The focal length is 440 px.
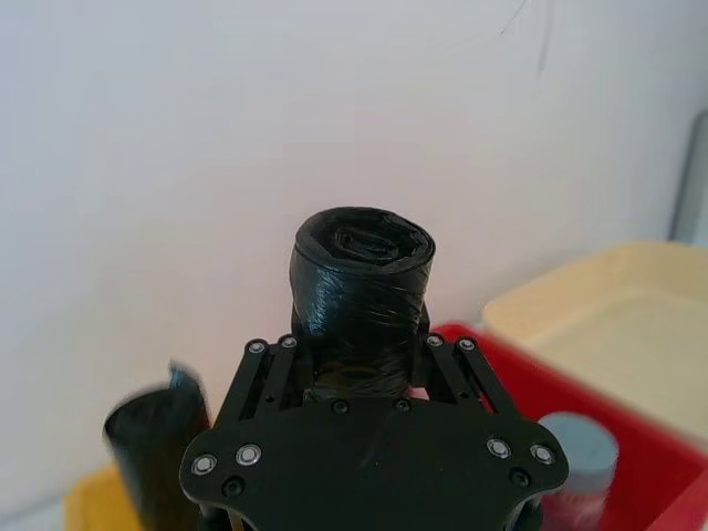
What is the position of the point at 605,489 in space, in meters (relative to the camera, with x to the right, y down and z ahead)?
(0.147, 0.129, 0.251)

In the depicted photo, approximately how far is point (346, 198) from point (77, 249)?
214 millimetres

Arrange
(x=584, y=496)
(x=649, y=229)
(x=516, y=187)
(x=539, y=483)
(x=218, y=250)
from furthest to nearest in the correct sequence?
1. (x=649, y=229)
2. (x=516, y=187)
3. (x=218, y=250)
4. (x=584, y=496)
5. (x=539, y=483)

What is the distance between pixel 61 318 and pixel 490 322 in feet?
1.279

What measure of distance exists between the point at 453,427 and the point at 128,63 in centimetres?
29.9

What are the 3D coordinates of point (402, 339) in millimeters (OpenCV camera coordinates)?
(17, 25, 153)

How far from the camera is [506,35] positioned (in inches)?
16.69

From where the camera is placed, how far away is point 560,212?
57.3 centimetres

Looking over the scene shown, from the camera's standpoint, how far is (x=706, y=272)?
602 mm

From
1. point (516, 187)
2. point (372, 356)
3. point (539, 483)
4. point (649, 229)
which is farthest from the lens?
point (649, 229)

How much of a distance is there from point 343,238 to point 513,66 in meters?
0.388

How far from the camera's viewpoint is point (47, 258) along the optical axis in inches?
11.29

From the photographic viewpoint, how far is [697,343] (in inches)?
20.22

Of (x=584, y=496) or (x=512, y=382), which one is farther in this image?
(x=512, y=382)

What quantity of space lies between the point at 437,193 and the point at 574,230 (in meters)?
0.274

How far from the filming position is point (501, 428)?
4.49 inches

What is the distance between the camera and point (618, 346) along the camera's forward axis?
20.15 inches

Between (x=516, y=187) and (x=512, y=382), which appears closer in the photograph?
(x=512, y=382)

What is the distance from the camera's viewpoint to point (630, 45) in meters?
0.513

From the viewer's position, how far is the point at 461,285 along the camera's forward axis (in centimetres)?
51.2

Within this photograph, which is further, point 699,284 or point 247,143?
point 699,284

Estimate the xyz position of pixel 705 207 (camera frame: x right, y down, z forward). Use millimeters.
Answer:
(577, -98, 705)

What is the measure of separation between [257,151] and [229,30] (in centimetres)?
8.5
